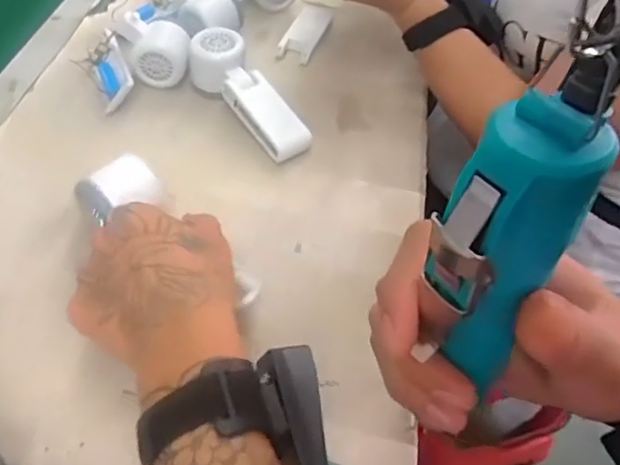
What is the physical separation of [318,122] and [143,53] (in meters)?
0.187

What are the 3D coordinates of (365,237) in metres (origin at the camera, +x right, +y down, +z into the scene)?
(0.043, 0.002, 0.481)

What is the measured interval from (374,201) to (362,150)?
68 millimetres

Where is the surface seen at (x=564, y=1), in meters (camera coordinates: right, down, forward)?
(0.218, -0.205, 0.514)

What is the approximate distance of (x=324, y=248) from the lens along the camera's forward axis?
469mm

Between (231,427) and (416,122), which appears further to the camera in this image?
(416,122)

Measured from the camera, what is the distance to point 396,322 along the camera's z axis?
22.1cm

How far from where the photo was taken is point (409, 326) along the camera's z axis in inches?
8.68

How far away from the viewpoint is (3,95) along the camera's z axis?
518 mm

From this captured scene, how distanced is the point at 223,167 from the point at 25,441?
0.276 m

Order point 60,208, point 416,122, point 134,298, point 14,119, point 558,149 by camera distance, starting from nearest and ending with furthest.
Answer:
point 558,149 → point 134,298 → point 60,208 → point 14,119 → point 416,122

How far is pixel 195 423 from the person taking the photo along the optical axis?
0.857ft

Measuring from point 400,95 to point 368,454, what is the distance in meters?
0.367

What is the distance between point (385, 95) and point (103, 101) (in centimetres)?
29.2

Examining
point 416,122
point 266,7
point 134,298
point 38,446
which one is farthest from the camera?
point 266,7

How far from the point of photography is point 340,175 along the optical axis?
525 mm

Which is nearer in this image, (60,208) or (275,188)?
(60,208)

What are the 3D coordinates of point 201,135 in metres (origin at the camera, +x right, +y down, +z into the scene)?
(-0.108, -0.097, 0.537)

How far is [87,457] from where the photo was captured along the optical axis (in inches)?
13.65

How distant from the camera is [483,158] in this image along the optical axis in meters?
0.168

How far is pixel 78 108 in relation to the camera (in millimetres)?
521

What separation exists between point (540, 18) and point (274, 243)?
31.9cm

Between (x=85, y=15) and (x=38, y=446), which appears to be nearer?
(x=38, y=446)
